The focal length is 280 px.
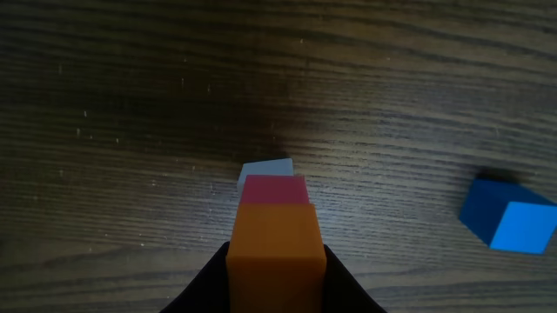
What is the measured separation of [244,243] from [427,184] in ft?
0.39

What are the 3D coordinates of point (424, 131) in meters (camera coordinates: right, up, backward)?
(0.078, 0.013, -0.144)

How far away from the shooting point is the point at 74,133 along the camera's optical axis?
0.485ft

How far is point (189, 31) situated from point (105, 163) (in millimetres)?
84

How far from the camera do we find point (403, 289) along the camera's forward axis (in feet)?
0.58

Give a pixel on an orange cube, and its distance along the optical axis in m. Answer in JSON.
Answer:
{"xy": [276, 248], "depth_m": 0.078}

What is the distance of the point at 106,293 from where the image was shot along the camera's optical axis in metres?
0.18

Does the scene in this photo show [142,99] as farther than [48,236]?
No

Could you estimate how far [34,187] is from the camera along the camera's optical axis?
6.22 inches

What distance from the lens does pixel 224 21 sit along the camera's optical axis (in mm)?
130

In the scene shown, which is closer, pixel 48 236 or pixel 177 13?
pixel 177 13

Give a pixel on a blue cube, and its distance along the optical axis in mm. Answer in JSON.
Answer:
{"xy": [506, 216], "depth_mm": 129}

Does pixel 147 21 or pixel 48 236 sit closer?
pixel 147 21

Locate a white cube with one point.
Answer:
[260, 169]

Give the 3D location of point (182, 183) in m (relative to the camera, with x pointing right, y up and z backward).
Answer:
(-0.050, -0.015, -0.156)

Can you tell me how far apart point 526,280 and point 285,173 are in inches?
6.67

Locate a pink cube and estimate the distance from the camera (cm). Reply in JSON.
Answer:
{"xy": [273, 189], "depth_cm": 10.9}

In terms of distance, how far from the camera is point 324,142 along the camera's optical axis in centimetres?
14.7

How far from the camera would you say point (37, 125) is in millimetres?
147

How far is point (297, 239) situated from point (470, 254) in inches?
5.70

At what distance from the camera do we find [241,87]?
139mm
